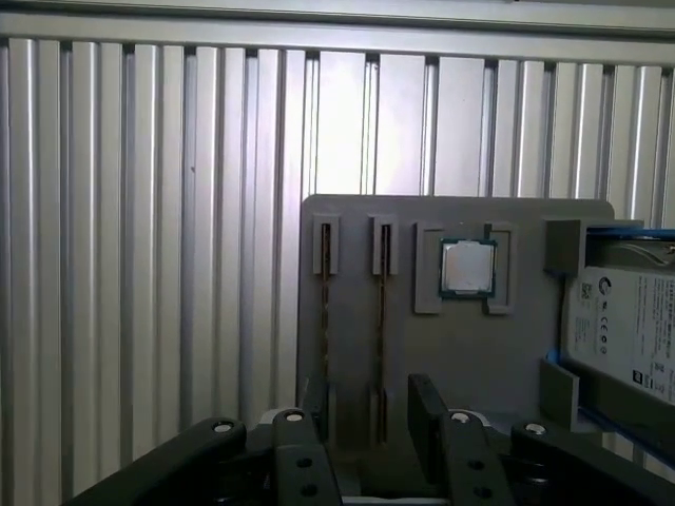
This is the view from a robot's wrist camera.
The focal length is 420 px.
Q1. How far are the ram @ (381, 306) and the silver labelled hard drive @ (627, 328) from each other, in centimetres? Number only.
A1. 13.4

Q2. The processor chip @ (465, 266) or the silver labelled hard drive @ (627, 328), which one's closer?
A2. silver labelled hard drive

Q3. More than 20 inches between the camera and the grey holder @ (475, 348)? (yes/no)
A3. No

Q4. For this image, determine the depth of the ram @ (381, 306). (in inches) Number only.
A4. 10.6

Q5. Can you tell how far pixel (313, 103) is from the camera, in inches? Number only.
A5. 10.7

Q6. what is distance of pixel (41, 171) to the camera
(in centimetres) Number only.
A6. 27.0

